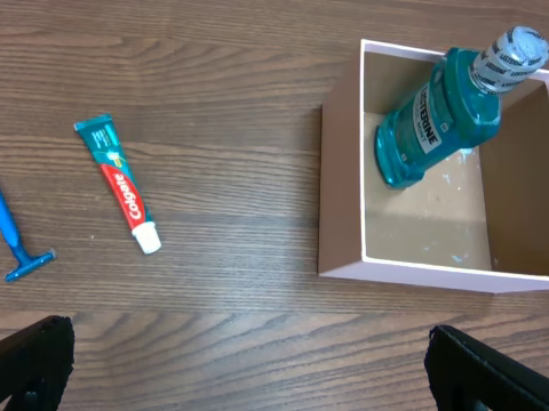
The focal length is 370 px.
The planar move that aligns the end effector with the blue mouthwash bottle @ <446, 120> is 6 inches right and 0 inches up.
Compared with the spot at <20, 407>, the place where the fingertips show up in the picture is higher.
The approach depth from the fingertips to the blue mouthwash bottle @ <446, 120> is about 8 inches.
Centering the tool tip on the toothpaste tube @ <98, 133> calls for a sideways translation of 5 inches left.
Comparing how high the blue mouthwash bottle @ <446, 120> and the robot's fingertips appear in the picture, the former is higher.
